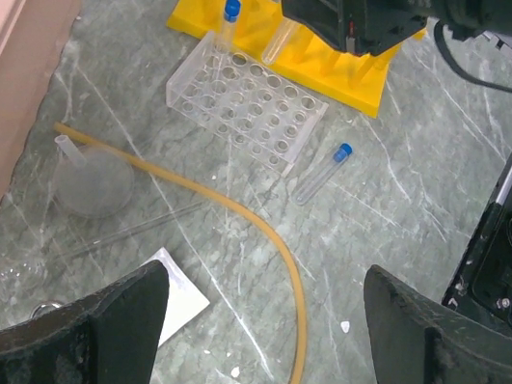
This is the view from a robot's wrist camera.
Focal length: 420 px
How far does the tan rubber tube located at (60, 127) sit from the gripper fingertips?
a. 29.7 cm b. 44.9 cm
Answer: a.
